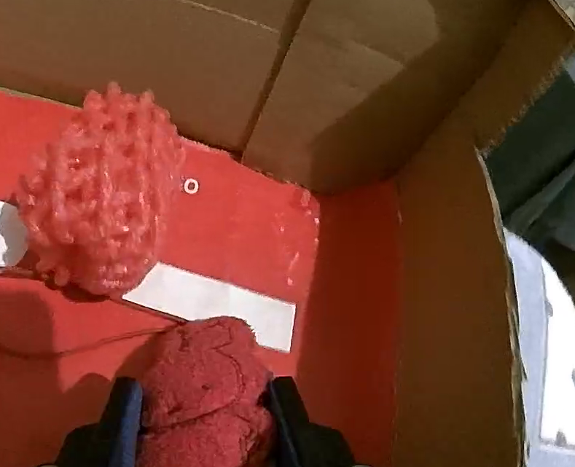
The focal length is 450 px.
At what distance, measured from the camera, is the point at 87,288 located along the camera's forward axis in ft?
0.44

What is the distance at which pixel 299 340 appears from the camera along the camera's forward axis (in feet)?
0.56

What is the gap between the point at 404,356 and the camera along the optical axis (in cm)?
14.7

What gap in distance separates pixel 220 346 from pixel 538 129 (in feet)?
2.20

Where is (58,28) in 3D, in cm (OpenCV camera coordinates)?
(-8.9, -8.8, 15.5)

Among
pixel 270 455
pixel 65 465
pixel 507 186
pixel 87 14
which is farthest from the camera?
pixel 507 186

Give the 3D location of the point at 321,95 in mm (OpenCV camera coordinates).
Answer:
(15, -55, 173)

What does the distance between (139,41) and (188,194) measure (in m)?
0.07

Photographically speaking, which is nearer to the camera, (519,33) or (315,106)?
(519,33)

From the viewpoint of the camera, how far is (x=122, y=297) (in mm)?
148

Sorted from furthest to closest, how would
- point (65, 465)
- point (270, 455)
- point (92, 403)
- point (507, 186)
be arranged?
point (507, 186), point (92, 403), point (270, 455), point (65, 465)

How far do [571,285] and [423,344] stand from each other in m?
1.19

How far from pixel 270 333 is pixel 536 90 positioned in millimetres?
130

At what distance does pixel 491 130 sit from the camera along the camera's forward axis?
0.481 feet

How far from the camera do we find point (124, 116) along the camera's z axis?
118 mm

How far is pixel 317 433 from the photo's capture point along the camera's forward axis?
92mm

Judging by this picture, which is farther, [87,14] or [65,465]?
[87,14]

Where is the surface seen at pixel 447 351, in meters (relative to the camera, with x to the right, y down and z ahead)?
(0.050, 0.034, 0.128)

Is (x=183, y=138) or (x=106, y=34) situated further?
(x=183, y=138)

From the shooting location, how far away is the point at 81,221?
0.10 m

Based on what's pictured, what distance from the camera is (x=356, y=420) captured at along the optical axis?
5.67 inches

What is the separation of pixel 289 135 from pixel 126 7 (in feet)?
0.28

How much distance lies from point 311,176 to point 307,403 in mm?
101
